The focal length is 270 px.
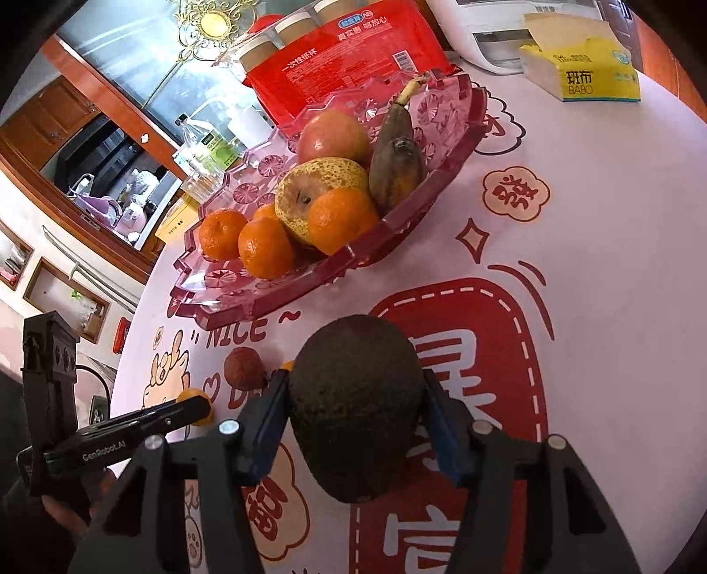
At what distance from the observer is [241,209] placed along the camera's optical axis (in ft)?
0.841

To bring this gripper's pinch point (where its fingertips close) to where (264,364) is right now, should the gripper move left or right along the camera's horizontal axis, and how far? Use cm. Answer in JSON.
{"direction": "left", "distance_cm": 6.8}

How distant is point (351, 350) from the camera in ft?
0.336

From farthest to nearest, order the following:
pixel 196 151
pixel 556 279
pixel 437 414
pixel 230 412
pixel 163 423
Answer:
pixel 196 151 > pixel 230 412 > pixel 163 423 > pixel 556 279 > pixel 437 414

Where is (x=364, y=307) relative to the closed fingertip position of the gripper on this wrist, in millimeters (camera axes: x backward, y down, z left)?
(-39, -35, -5)

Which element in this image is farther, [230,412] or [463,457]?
[230,412]

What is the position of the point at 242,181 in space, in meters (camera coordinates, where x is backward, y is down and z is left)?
(-0.262, -0.137, 0.125)

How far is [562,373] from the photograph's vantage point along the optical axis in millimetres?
94

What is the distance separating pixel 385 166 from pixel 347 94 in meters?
0.201

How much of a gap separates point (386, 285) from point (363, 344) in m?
0.071

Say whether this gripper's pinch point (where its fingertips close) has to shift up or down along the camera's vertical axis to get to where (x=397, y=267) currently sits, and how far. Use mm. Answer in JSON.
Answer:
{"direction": "up", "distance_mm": 60}

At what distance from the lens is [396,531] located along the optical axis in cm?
9.6

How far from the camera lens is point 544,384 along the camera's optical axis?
9.7 cm

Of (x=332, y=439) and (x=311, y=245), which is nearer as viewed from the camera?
(x=332, y=439)

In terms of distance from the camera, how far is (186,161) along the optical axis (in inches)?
20.71

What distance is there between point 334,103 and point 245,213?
0.156m

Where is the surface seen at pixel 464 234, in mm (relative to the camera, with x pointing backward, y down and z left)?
(-155, -43, -69)

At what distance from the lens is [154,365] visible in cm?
30.6

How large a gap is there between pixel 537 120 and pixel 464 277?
19.1cm

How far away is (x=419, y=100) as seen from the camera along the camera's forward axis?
0.573ft

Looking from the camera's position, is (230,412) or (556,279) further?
(230,412)

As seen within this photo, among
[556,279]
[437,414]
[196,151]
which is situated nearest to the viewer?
[437,414]

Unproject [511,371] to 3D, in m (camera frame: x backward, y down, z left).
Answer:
(-0.108, 0.032, -0.073)

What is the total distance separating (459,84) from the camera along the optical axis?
0.410 ft

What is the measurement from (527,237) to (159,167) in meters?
2.497

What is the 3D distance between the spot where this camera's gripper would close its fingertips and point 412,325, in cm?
4.3

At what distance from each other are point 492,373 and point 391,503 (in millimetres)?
80
